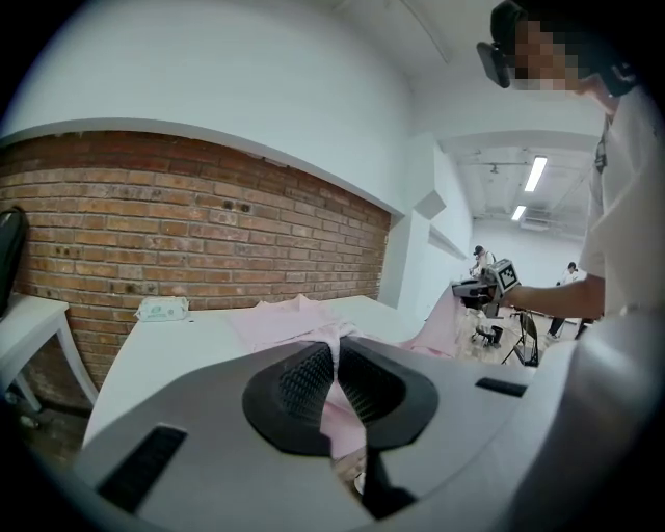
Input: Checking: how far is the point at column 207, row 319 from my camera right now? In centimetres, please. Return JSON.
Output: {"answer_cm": 46}
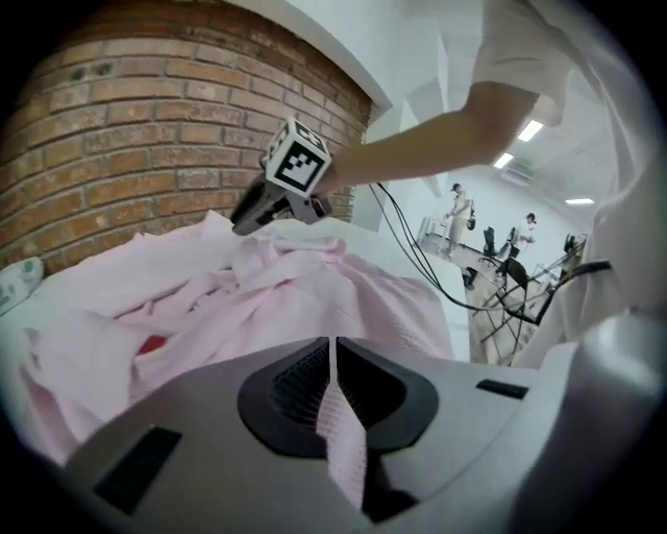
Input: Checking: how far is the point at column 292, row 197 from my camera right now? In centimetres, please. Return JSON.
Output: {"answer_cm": 23}
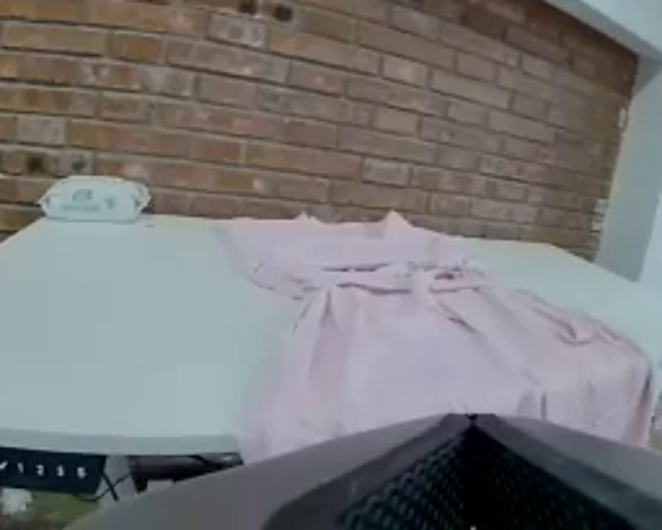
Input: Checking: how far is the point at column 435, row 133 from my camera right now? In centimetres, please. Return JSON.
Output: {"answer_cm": 86}
